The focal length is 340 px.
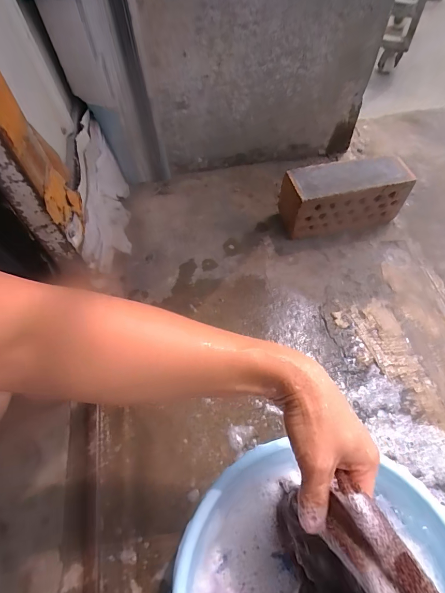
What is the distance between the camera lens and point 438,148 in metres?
0.855

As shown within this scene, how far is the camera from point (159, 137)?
2.282ft

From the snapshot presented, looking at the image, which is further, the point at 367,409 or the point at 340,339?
the point at 340,339

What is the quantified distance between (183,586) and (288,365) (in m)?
0.242

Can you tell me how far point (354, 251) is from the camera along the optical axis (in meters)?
0.651

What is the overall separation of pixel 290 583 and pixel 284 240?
51.9 cm

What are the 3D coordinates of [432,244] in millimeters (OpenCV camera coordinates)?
(419, -104, 676)

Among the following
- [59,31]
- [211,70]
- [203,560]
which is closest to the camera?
[203,560]

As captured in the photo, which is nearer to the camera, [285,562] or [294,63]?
[285,562]

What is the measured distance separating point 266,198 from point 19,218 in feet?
1.562

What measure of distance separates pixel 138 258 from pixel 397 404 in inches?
19.70

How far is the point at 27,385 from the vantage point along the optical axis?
23.7 cm

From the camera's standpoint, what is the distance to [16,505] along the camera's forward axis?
0.447m

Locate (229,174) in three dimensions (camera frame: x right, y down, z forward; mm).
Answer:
(16, -279, 773)

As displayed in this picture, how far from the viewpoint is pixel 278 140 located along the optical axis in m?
0.752

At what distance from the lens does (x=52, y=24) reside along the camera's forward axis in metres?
0.507

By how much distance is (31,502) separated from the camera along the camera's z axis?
448 millimetres

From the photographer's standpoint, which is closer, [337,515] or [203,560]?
[337,515]

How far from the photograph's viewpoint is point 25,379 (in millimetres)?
232

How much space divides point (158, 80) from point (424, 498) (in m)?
0.715

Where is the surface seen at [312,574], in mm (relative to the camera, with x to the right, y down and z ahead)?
(83, 254, 310)

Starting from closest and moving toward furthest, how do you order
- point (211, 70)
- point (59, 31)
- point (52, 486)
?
point (52, 486) < point (59, 31) < point (211, 70)

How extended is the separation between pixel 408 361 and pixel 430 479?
16.5cm
